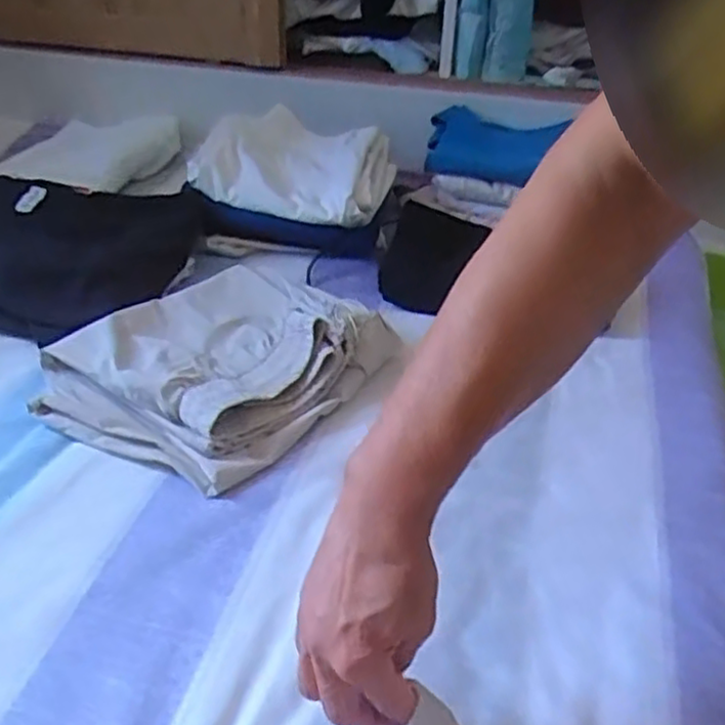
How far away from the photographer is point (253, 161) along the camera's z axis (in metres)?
0.93

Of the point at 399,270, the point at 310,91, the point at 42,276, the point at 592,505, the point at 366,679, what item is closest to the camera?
the point at 366,679

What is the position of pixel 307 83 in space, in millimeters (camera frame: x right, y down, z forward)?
(-79, -402, 1043)

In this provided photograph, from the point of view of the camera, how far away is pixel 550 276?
35.4 cm

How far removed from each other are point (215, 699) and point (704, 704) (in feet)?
1.01

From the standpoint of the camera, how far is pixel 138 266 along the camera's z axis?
2.733 feet

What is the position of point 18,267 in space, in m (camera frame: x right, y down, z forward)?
(-0.373, -0.103, 0.786)

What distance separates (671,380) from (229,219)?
536mm

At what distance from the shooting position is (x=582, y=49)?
1127 mm

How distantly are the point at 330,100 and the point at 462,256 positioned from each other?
1.026 feet

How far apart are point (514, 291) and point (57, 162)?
887 mm

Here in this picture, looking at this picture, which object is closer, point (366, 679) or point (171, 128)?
point (366, 679)

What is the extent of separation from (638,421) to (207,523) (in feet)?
1.29

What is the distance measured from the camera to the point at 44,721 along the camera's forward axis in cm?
44.3

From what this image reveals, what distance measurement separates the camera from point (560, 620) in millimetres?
511

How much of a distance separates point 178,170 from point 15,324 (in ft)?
1.30

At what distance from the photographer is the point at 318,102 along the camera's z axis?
1.01 metres

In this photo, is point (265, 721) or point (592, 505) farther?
point (592, 505)

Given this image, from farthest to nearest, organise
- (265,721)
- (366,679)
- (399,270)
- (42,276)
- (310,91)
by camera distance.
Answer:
(310,91)
(399,270)
(42,276)
(265,721)
(366,679)

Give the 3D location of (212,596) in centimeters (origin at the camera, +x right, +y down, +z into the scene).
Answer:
(-10.7, 16.8, 51.9)

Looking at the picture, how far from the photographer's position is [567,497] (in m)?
0.60

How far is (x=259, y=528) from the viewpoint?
1.874 ft

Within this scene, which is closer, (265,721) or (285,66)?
(265,721)
